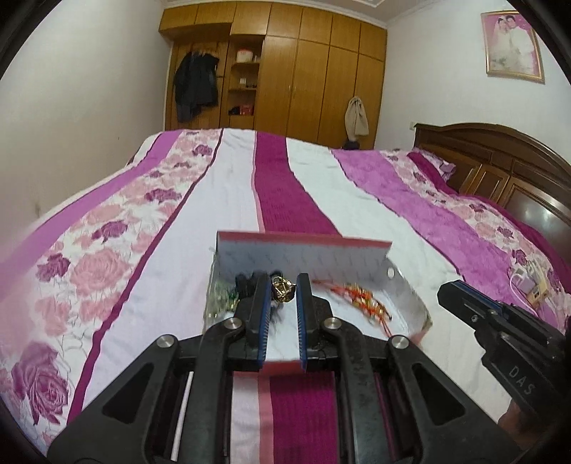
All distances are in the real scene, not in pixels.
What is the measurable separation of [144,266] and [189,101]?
2905mm

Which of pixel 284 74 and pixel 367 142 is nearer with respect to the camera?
pixel 284 74

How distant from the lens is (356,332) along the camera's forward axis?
0.073m

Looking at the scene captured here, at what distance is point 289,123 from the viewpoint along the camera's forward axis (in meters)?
2.364

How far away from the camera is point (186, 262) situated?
32.7 cm

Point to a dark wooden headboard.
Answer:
[500, 168]

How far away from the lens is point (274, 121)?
2.342 metres

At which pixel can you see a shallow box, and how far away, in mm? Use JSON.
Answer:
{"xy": [303, 250], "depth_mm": 308}

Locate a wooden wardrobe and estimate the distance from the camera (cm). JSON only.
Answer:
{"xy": [303, 71], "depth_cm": 207.0}

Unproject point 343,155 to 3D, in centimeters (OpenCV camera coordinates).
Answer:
(36.1, -42.3, 120.9)

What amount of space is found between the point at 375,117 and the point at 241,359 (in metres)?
2.995

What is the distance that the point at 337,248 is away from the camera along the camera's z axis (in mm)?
313

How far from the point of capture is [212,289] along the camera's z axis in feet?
0.787

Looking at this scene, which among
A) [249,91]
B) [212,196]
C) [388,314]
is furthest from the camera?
[249,91]

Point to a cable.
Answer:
[515,292]

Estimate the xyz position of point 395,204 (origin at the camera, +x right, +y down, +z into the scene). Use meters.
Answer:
(0.424, -0.088, 0.741)

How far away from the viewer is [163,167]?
785 millimetres

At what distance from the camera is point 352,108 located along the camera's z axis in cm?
227.0

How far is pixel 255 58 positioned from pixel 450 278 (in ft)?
9.946

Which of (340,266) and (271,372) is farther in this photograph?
(340,266)

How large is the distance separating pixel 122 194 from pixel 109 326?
1.573ft
